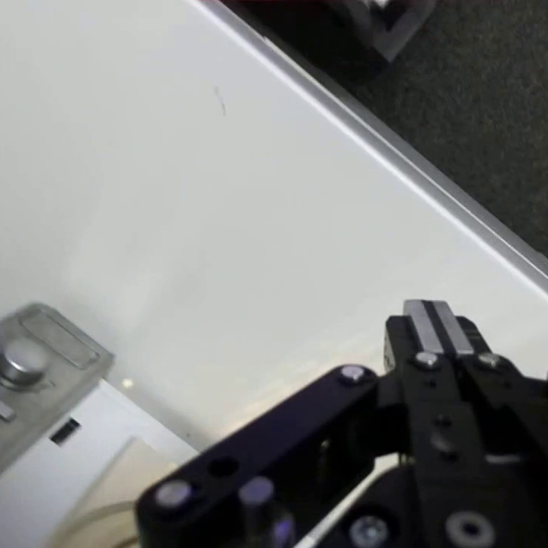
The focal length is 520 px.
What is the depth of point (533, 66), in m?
1.190
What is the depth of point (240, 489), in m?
0.086
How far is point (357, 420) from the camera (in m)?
0.113
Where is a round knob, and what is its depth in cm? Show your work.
Pixel: (23, 362)
Edges: (10, 382), (34, 341)
Apparent span = √((34 − 10)² + (382 − 341)²) = 48 px
Physical span ≈ 3.4 cm
Depth = focal length × physical span ÷ apparent span = 520 × 3.4 ÷ 48 = 36.8 cm
